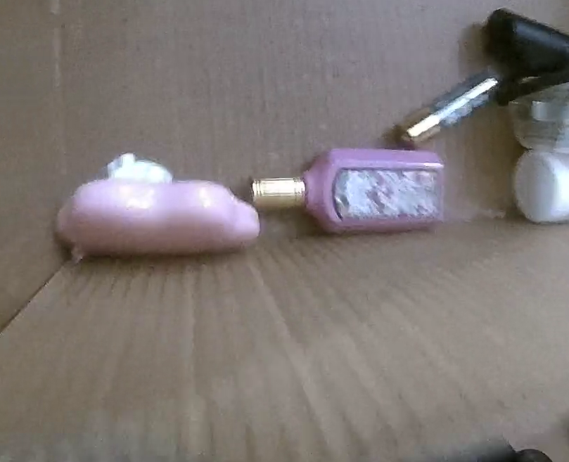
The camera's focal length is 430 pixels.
Measured from the camera, pixel <88, 434> is 5.1cm away.
From where the picture was taken, pixel <444, 81> is about 13.8cm away.
The direct distance between pixel <421, 39> and pixel <343, 210> works out to 6.8cm.
The camera sees pixel <316, 247> at a depth of 12.4cm.
The distance of pixel <444, 81> from pixel <197, 74> is about 8.4cm.
The camera is separated from pixel <343, 210> by 12.3cm.
The distance from the camera to pixel <416, 146> is 13.6cm.
The estimated depth of pixel <421, 39> from the camera is 13.4cm.
